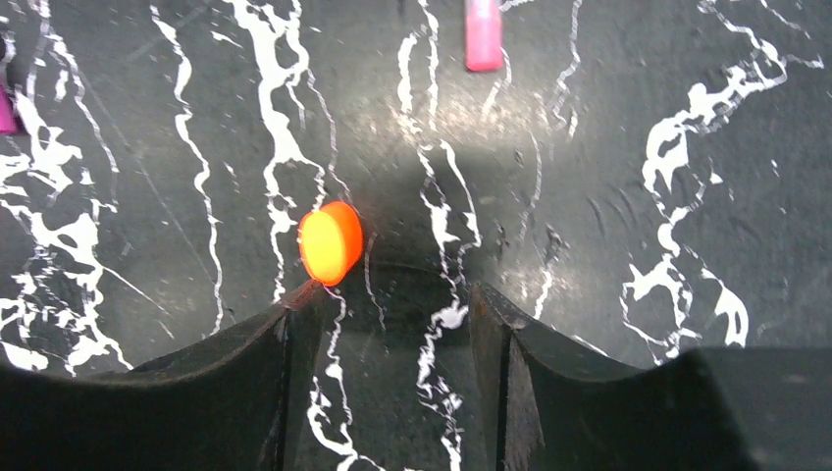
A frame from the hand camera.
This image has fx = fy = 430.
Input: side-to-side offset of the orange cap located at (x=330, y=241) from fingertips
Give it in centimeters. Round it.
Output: 2 to the left
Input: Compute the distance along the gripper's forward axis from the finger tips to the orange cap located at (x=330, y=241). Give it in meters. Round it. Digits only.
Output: 0.01
